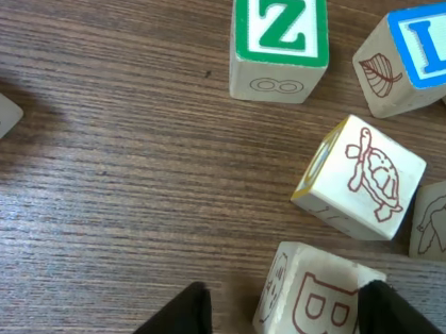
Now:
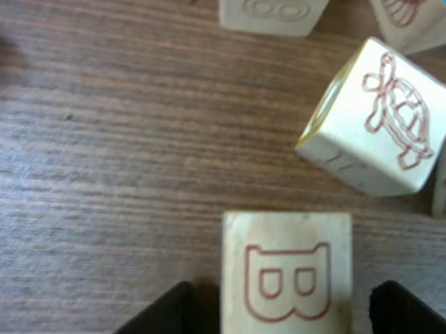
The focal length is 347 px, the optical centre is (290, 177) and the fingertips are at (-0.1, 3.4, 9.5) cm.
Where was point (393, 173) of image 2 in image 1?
[371, 225]
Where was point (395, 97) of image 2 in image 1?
[371, 163]
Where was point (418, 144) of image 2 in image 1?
[391, 200]
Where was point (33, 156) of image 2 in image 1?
[74, 205]
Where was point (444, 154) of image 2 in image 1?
[417, 204]
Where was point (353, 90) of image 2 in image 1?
[338, 158]
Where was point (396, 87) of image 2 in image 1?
[372, 155]
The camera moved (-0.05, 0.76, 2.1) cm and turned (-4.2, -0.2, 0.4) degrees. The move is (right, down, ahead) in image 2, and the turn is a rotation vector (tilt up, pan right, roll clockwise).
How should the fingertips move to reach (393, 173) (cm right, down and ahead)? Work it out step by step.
In image 1: (371, 225)
Lens distortion: small
Without the rotation = (371, 225) rotated by (4.2, 0.2, -0.4) degrees = (372, 199)
Disparity in y = 199 - 173 = 26 px
Pixels from centre = 199 - 177 = 22 px
Depth = (focal length * move down - pixels from centre * move ahead) / disparity = (347 * 0.76 - 22 * 2.1) / 26 = (263.72 - 46.2) / 26 = 217.52 / 26 = 8.4 cm
Right of the camera = (x - centre x) * depth / focal length = (393 - 290) * 8.4 / 347 = 2.5 cm
Down from the camera = (y - centre y) * depth / focal length = (173 - 177) * 8.4 / 347 = -0.1 cm
Offset = (right, down, depth) - fingertips = (2.5, -0.1, 8.4) - (-0.1, 3.4, 9.5) = (2.6, -3.5, -1.1) cm
Between the fingers? no
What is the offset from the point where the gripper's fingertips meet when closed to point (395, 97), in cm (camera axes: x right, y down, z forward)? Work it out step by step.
In image 1: (371, 163)
Lens distortion: small
Without the rotation = (371, 163) rotated by (4.2, 0.2, -0.4) degrees = (373, 137)
Disparity in y = 137 - 97 = 40 px
Pixels from centre = 137 - 177 = -40 px
Depth = (focal length * move down - pixels from centre * move ahead) / disparity = (347 * 0.76 - (-40) * 2.1) / 40 = (263.72 - (-84)) / 40 = 347.72 / 40 = 8.7 cm
Right of the camera = (x - centre x) * depth / focal length = (395 - 290) * 8.7 / 347 = 2.6 cm
Down from the camera = (y - centre y) * depth / focal length = (97 - 177) * 8.7 / 347 = -2.0 cm
Offset = (right, down, depth) - fingertips = (2.6, -2.0, 8.7) - (-0.1, 3.4, 9.5) = (2.7, -5.4, -0.8) cm
Between the fingers? no
